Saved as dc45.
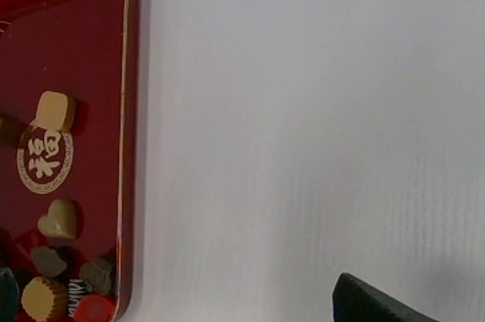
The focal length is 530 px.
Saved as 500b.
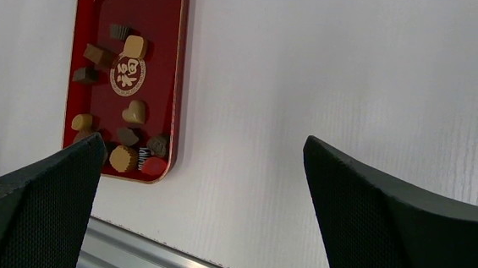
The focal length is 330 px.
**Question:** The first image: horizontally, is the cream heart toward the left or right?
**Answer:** left

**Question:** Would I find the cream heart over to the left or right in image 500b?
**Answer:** left

